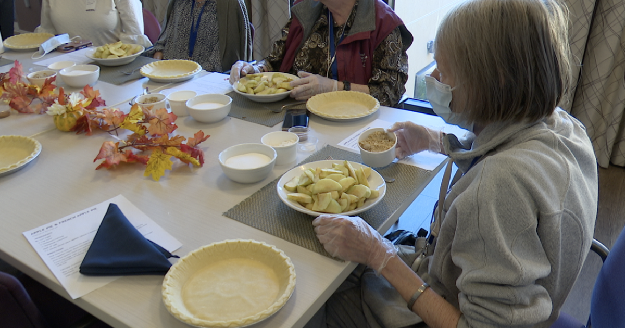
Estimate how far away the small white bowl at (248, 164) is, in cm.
129.0
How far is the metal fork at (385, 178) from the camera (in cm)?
126.9
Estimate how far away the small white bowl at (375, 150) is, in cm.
131.2
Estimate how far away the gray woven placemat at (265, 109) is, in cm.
175.0
